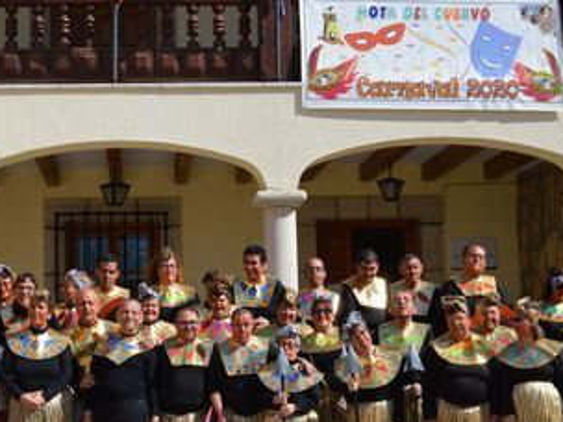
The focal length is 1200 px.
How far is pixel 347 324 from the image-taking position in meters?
6.82

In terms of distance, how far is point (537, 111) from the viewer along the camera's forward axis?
942cm

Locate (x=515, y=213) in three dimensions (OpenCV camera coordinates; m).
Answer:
(2.33, 0.02, 12.13)

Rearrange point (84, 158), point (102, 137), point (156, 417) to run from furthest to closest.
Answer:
point (84, 158), point (102, 137), point (156, 417)

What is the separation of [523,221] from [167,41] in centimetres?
440

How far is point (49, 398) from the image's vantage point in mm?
6582

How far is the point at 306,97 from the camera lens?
30.2 ft

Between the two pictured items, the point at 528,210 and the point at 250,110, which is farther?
the point at 528,210

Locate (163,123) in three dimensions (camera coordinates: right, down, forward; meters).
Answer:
(-0.90, -0.67, 9.14)

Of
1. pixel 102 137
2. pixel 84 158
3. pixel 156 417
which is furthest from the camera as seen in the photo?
pixel 84 158

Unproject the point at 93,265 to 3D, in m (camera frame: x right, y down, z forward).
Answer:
(-1.87, 0.54, 11.89)

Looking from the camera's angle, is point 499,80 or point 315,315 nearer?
point 315,315

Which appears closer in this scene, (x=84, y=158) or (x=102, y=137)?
(x=102, y=137)

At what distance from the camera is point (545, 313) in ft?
23.3

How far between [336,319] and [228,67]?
2832 mm

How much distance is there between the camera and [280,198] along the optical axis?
29.8 ft

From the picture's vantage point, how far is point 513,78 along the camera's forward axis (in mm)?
9406

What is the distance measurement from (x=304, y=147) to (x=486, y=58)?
1592 mm

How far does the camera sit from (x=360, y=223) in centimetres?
1216

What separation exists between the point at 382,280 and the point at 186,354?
1.95 meters

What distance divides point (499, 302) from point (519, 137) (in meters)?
2.44

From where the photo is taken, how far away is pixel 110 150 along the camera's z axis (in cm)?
1052

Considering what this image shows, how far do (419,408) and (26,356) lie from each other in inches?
88.0
